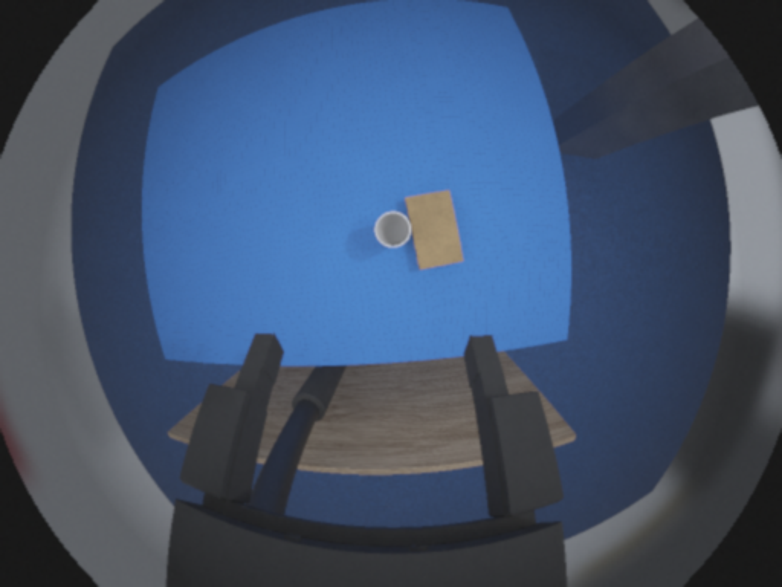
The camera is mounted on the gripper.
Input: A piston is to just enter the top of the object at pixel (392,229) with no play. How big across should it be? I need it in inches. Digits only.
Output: 2
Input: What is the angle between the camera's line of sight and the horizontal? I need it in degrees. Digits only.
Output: 79
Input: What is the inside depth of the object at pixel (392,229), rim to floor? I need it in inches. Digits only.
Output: 3
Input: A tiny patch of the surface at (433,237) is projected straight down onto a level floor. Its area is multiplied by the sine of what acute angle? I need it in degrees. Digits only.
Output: 90
